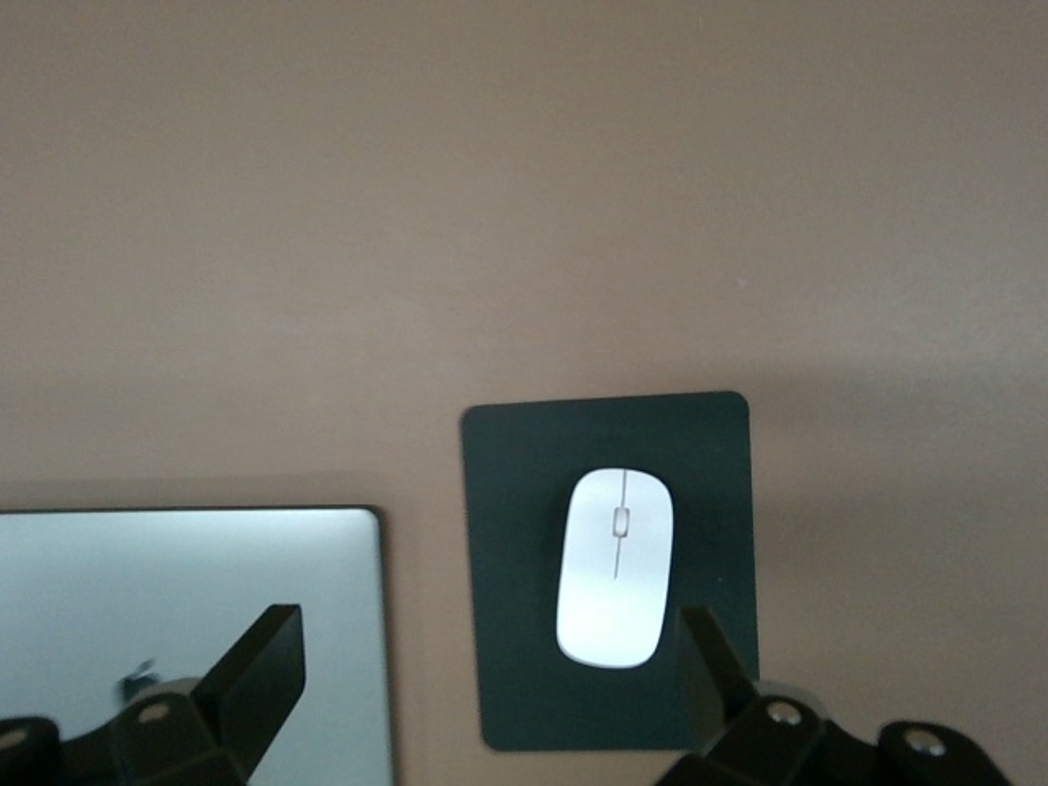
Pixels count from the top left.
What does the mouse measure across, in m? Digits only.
0.058
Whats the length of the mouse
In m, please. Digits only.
0.111
